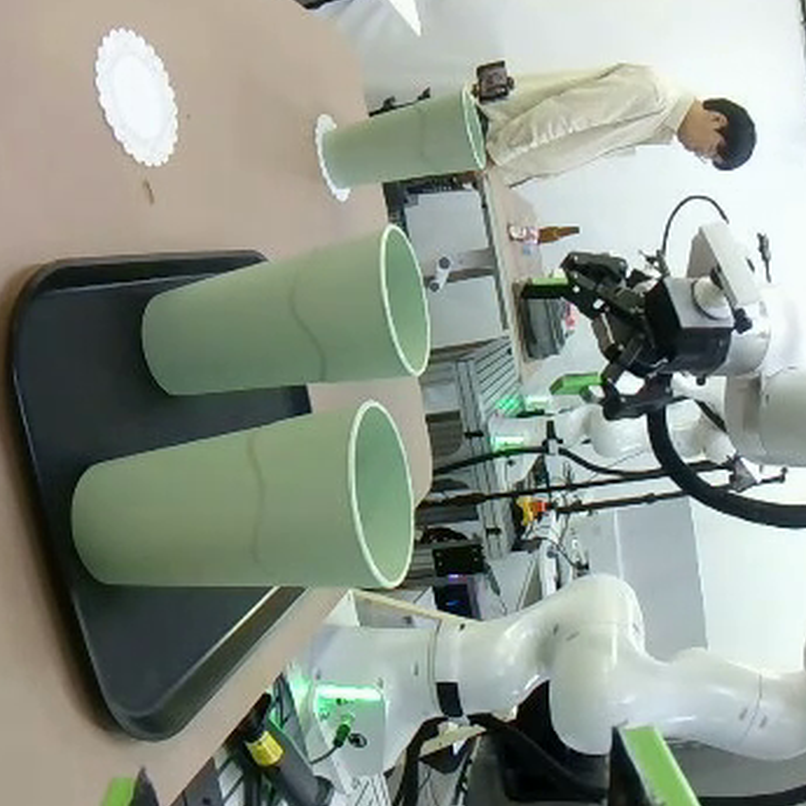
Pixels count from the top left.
If something struck the tray at column 155, row 648 on its right as seen in the photo, would the tray at column 155, row 648 move toward the edge or the middle of the frame? Format: JSON
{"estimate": "the edge"}
On a centred gripper, which side is a bumper pad against the tray at column 155, row 648 least needed, left or right? Format: JSON
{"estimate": "right"}
